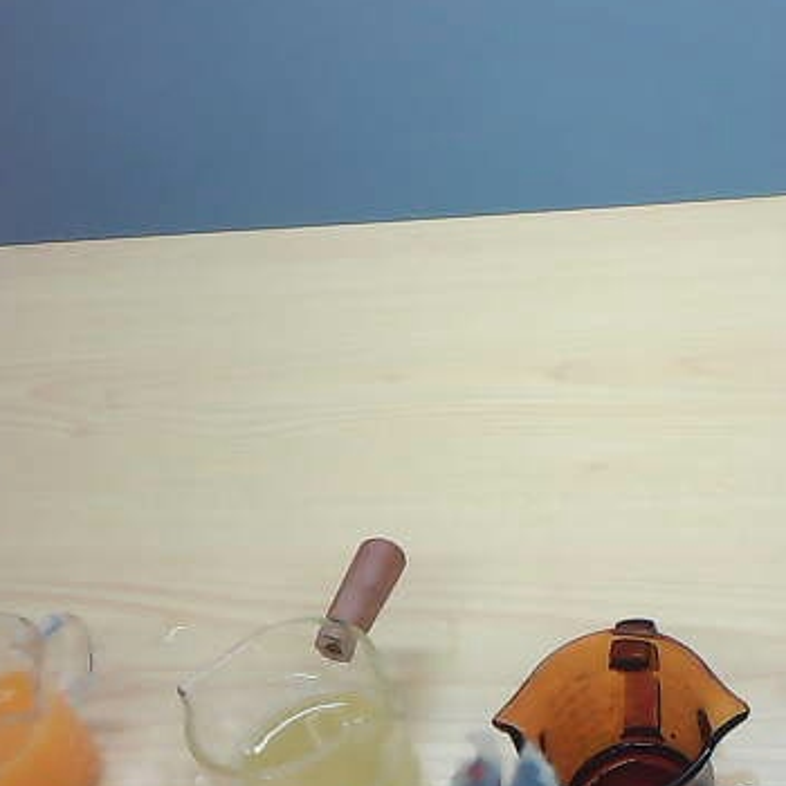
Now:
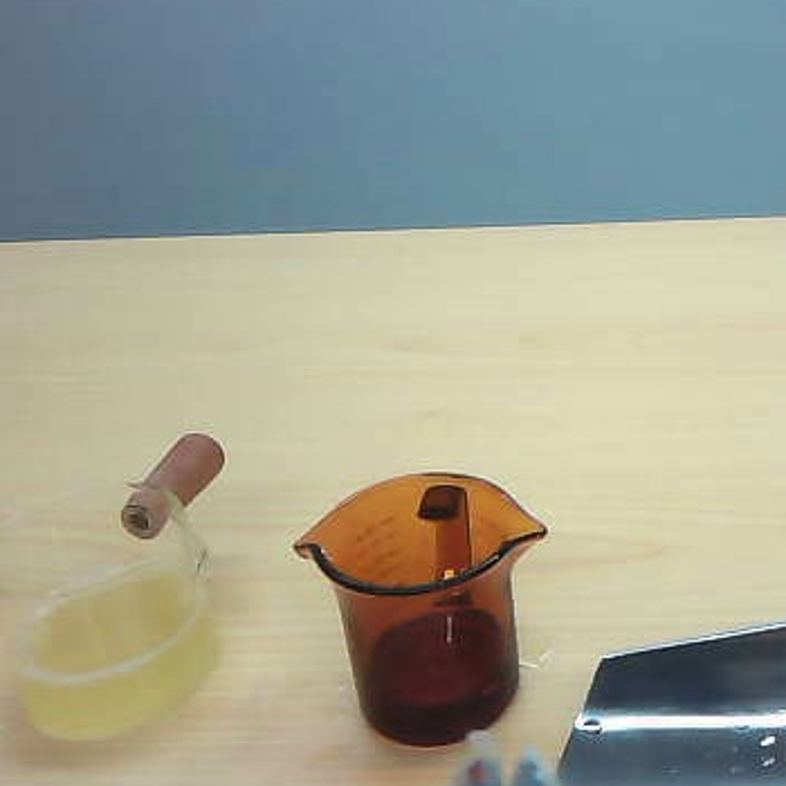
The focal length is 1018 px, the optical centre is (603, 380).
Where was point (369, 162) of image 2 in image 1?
[491, 70]
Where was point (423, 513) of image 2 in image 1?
[613, 664]
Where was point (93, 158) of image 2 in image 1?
[222, 80]
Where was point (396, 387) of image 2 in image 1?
[557, 430]
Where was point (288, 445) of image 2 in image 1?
[458, 507]
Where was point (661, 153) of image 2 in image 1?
out of view
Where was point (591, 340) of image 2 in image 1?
[755, 365]
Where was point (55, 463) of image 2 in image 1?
[238, 527]
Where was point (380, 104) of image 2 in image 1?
[500, 8]
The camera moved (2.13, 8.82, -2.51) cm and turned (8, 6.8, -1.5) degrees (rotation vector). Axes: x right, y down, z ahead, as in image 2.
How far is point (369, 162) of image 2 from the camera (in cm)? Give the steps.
Same point in image 1: (491, 70)
Lens distortion: small
With the camera's turn undone = (491, 70) rotated by (-8, -6.8, 1.5) degrees = (378, 211)
Parallax in y = 211 - 162 = 49 px
Pixels from centre = 211 - 380 = -169 px
Depth = (focal length * move down - pixels from centre * move ahead) / parallax = (1018 * 8.82 - (-169) * (-2.51)) / 49 = (8978.76 - 424.19) / 49 = 8554.57 / 49 = 174.6 cm
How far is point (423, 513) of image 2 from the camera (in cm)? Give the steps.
Same point in image 1: (613, 664)
Lens distortion: small
With the camera's turn undone = (613, 664) rotated by (-8, -6.8, 1.5) degrees = (479, 826)
Parallax in y = 826 - 513 = 313 px
Pixels from centre = 826 - 380 = 446 px
Depth = (focal length * move down - pixels from centre * move ahead) / parallax = (1018 * 8.82 - 446 * (-2.51)) / 313 = (8978.76 - (-1119.46)) / 313 = 10098.22 / 313 = 32.3 cm
